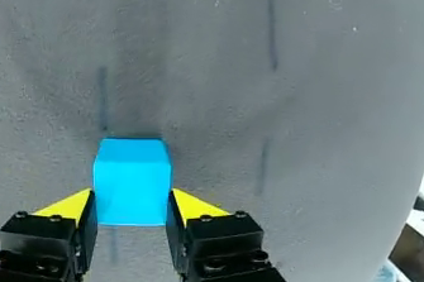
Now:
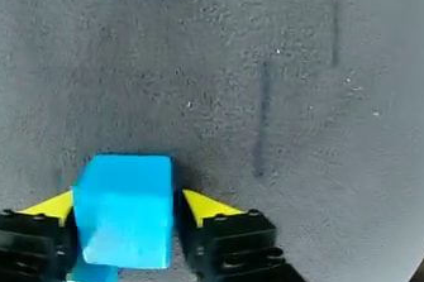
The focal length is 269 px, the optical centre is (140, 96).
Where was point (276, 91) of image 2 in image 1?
[273, 7]
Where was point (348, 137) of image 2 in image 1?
[333, 50]
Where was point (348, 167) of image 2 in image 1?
[338, 78]
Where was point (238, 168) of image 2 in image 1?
[251, 68]
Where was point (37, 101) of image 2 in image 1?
[79, 14]
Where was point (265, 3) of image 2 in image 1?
out of view
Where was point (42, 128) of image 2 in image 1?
[82, 37]
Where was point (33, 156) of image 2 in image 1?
[71, 65]
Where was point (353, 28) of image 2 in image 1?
out of view
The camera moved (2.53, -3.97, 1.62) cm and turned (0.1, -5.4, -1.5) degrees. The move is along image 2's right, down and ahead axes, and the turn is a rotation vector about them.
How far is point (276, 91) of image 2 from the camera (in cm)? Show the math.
Match in image 1: (273, 7)
Lens distortion: too large to triangulate
Depth ~ 9.1 cm
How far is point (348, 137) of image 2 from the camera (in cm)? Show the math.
Match in image 1: (333, 50)
Lens distortion: too large to triangulate
Depth ~ 9.1 cm
